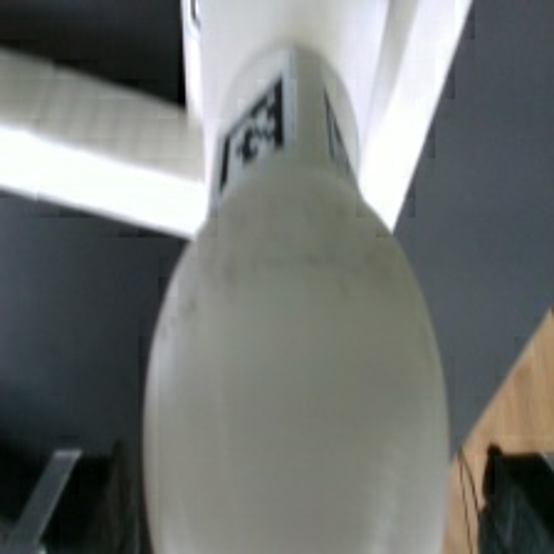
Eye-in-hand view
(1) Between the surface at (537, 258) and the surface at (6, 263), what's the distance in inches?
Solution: Around 13.1 inches.
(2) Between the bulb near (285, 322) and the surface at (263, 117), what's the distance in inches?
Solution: Around 1.6 inches.
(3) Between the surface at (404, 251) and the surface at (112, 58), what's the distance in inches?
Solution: Around 6.9 inches.
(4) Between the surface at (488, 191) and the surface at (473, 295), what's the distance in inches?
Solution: Around 2.0 inches.
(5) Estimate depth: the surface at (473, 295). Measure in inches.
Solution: Around 10.3 inches.
